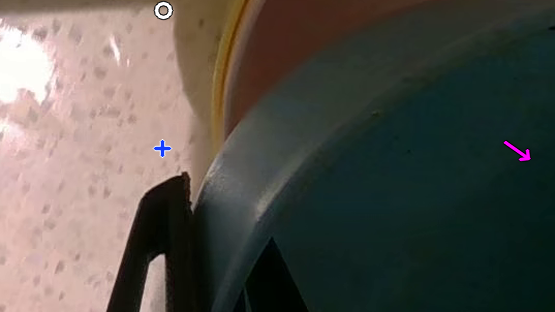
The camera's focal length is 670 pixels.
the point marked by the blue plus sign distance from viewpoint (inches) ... 7.9
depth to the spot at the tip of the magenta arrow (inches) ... 6.6
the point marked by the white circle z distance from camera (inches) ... 7.2
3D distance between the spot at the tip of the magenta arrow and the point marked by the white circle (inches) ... 3.7
